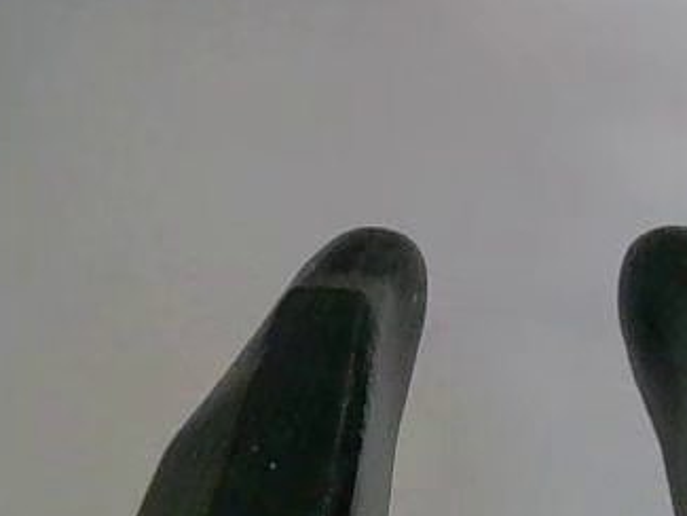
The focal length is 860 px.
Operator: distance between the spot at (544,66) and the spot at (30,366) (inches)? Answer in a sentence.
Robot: The vector from the spot at (544,66) to the spot at (30,366) has a length of 9.8 inches.
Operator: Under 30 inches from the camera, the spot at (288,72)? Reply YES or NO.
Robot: YES.
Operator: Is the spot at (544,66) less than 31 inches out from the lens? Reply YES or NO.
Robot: YES.
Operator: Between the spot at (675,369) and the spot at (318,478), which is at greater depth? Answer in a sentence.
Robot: Of the spot at (675,369) and the spot at (318,478), the one farther from the camera is the spot at (675,369).
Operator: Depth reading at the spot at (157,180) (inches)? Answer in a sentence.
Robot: As far as I can tell, the spot at (157,180) is 12.8 inches from the camera.
